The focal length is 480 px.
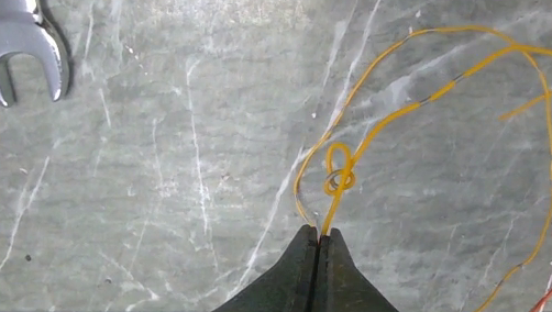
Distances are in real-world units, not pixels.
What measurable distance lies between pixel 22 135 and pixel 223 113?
4.50 inches

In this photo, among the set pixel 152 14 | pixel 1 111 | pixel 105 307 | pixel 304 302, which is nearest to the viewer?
pixel 304 302

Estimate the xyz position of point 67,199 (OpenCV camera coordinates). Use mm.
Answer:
(-120, 26, 294)

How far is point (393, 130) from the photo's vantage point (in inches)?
10.13

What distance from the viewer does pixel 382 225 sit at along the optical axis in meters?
0.27

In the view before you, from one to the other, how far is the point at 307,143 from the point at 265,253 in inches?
2.88

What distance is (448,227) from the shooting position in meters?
0.27

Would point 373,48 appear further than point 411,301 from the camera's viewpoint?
No

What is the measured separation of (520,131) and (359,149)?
9.1 centimetres

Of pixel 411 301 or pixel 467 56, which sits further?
pixel 411 301

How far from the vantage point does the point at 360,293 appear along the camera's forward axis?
3.47 inches

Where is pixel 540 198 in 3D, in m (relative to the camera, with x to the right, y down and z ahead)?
(0.153, 0.024, 0.256)

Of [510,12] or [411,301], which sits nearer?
[510,12]

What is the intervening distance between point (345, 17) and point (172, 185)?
0.14 m

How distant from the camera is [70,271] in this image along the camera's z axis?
30.8 cm

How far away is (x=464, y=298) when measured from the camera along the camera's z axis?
0.917ft

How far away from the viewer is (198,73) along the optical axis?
263 millimetres

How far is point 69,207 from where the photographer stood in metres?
0.29

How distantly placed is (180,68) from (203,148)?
45 mm

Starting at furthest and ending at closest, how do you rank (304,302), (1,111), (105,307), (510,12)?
(105,307)
(1,111)
(510,12)
(304,302)

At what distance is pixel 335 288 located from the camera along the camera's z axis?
91 millimetres

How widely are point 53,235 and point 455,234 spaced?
9.48 inches

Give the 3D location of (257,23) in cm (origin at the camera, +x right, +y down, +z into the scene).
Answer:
(-0.8, -6.8, 25.2)
